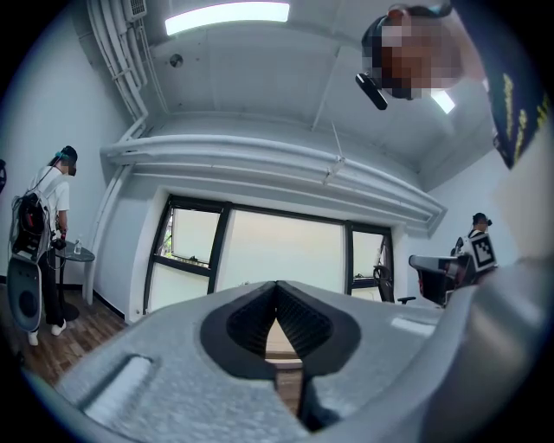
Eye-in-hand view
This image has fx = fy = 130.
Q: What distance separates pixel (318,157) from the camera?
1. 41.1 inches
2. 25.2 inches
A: 1
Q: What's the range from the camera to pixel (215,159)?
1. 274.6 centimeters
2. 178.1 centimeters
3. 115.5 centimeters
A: 3
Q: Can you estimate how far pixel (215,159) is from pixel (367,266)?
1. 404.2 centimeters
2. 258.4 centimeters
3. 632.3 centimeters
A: 2
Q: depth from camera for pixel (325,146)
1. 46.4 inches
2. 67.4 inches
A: 2
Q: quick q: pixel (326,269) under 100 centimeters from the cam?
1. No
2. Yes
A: 1
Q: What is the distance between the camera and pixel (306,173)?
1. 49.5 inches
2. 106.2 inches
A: 1
